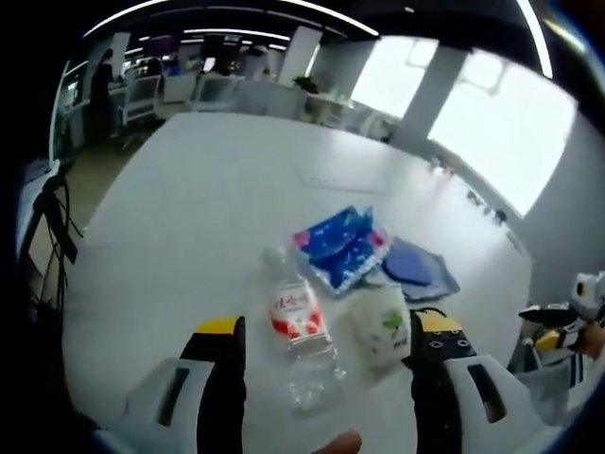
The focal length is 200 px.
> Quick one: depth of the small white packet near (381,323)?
0.184 meters
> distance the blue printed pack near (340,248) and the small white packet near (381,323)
0.116 meters
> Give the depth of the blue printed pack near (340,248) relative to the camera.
0.268 meters
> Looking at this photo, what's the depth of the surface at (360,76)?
3.322 meters
